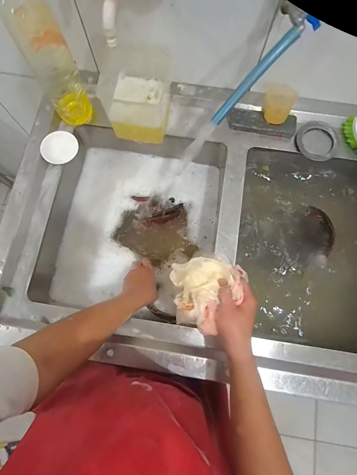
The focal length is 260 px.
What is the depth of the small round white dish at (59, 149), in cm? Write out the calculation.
Opposite edges: (39, 147), (78, 147)
Physical size ≈ 9.7 cm
Apparent size = 78 − 39 = 39 px
Distance = focal length × physical size / apparent size = 260 × 9.7 / 39 = 64.7 cm
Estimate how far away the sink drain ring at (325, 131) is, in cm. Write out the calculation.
Opposite edges: (294, 141), (338, 141)
Physical size ≈ 10.9 cm
Apparent size = 338 − 294 = 44 px
Distance = focal length × physical size / apparent size = 260 × 10.9 / 44 = 64.4 cm
